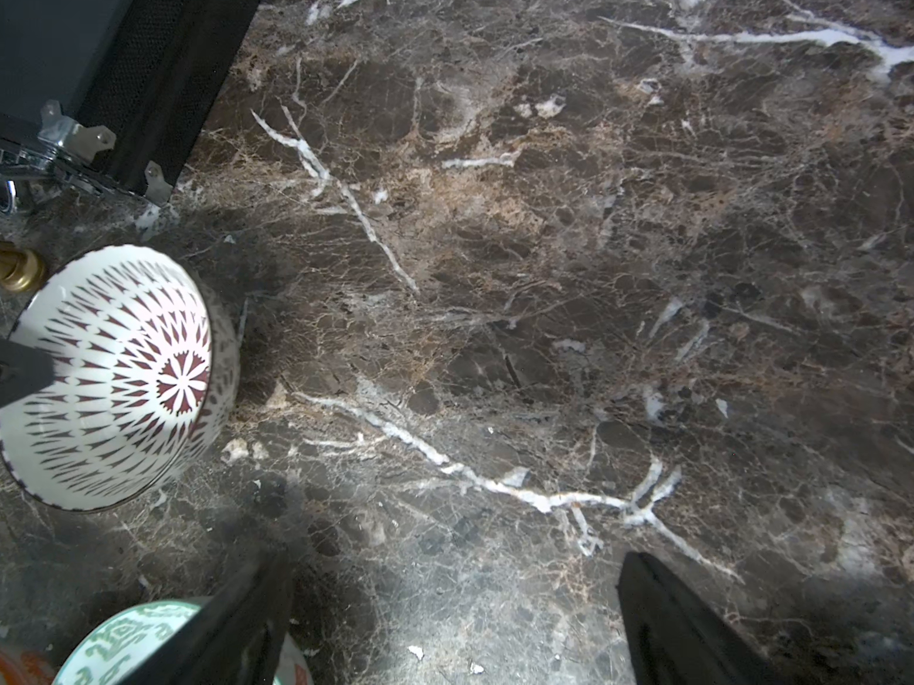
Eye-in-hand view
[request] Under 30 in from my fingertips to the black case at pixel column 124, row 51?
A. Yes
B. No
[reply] A. Yes
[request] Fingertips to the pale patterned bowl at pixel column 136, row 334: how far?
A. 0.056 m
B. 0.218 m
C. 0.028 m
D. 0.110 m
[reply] B. 0.218 m
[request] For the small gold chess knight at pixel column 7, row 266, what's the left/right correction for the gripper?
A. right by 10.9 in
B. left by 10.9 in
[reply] B. left by 10.9 in
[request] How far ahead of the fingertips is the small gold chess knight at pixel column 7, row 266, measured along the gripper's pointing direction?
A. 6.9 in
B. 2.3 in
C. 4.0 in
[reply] A. 6.9 in
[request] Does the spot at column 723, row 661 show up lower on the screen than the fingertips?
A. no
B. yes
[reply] B. yes
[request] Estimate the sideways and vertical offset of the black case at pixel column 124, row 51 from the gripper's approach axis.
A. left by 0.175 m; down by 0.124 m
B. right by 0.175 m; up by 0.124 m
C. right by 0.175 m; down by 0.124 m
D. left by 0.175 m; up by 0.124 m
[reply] D. left by 0.175 m; up by 0.124 m
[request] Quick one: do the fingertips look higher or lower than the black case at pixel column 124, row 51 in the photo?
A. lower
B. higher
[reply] A. lower
